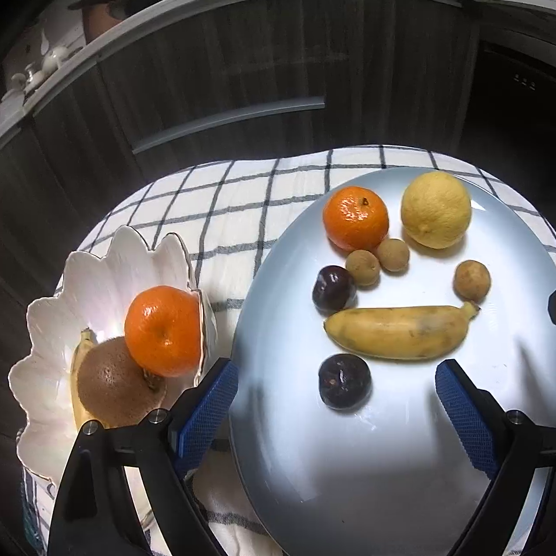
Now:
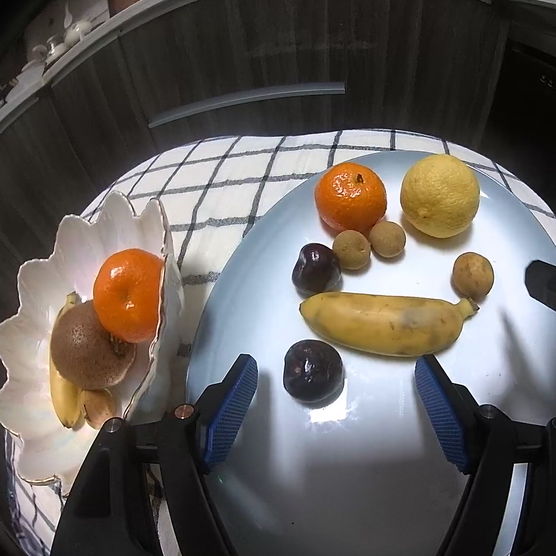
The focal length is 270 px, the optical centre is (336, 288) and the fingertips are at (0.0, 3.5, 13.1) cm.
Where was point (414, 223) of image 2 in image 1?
[415, 238]
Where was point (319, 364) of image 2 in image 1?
[353, 375]
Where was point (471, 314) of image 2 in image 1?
[474, 315]
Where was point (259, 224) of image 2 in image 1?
[273, 250]
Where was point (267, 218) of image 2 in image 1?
[280, 244]
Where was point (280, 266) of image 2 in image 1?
[297, 288]
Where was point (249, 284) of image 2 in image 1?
[272, 308]
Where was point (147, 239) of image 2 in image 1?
[165, 273]
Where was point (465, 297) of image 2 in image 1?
[468, 301]
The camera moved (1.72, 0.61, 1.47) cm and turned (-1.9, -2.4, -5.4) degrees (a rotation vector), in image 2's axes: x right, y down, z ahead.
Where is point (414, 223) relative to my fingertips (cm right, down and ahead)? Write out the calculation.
In image 1: (415, 238)
Lens distortion: small
With the camera's turn undone = (415, 238) rotated by (1.9, 2.4, 5.4) degrees = (433, 236)
Parallax in x = 433 - 414 = 19 px
Pixels from centre = 433 - 336 = 97 px
Depth = (focal length · move right - pixels from centre · move ahead) / parallax = (270 · 1.72 - 97 · 1.47) / 19 = (464.4 - 142.59) / 19 = 321.81 / 19 = 16.9 cm
Right of the camera ≈ 5.1 cm
Down from the camera ≈ -4.3 cm
Offset = (right, down, depth) - fingertips = (5.1, -4.3, 16.9) - (0.0, 3.5, 13.1) = (5.1, -7.8, 3.8) cm
Would closing now pinch that exact spot? no
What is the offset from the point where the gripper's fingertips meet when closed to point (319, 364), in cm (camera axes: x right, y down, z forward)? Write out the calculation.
In image 1: (353, 375)
Lens distortion: small
With the camera's turn undone = (353, 375) rotated by (1.9, 2.4, 5.4) degrees = (356, 367)
Parallax in x = 356 - 319 = 37 px
Pixels from centre = 356 - 336 = 20 px
Depth = (focal length · move right - pixels from centre · move ahead) / parallax = (270 · 1.72 - 20 · 1.47) / 37 = (464.4 - 29.4) / 37 = 435 / 37 = 11.8 cm
Right of the camera = (x - centre x) · depth / focal length = (319 - 336) · 11.8 / 270 = -0.7 cm
Down from the camera = (y - centre y) · depth / focal length = (364 - 288) · 11.8 / 270 = 3.3 cm
Offset = (right, down, depth) - fingertips = (-0.7, 3.3, 11.8) - (0.0, 3.5, 13.1) = (-0.7, -0.2, -1.3) cm
Would closing now pinch that exact spot? yes
